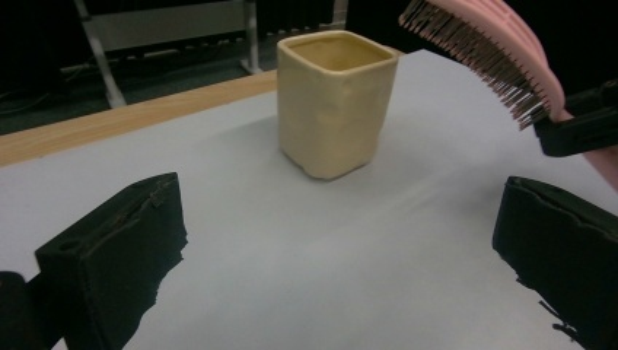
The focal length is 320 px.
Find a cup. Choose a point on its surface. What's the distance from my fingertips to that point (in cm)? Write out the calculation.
Where the fingertips would meet: at (335, 196), depth ≈ 11.4 cm
Cup: at (340, 127), depth ≈ 25.9 cm
Ahead = object depth - fingertip depth = 25.9 - 11.4 = 14.5 cm
Right of the fingertips ≈ 1.6 cm
Down from the fingertips ≈ -4.7 cm
Total distance = √(ahead² + right² + down²) = √(14.5² + 1.6² + (-4.7)²) = 15.3 cm
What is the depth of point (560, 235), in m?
0.07
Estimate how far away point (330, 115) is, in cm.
25.0
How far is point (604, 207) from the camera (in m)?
0.30
